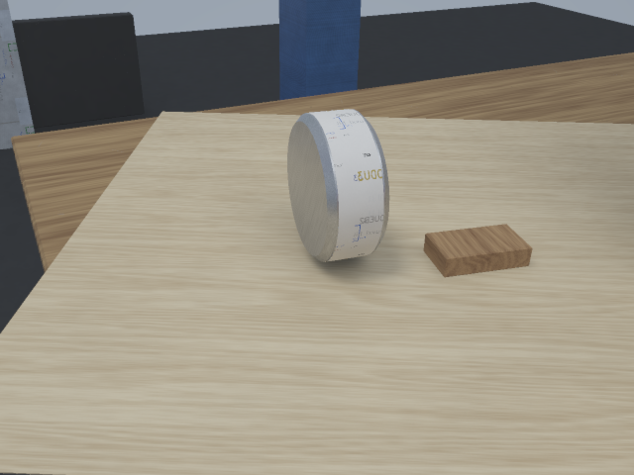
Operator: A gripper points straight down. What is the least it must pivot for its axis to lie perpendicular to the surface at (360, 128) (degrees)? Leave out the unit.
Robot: 21
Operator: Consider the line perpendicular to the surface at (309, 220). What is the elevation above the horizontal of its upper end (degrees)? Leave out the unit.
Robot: 0
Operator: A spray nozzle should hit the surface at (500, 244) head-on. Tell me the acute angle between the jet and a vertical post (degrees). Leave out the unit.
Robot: 1
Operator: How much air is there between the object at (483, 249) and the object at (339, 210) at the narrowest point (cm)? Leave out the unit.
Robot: 3.4
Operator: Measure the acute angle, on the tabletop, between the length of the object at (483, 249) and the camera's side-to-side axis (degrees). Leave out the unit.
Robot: 15
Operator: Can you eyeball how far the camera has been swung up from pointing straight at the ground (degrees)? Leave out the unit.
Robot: 61
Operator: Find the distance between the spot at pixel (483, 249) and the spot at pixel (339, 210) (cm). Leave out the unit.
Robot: 9.4
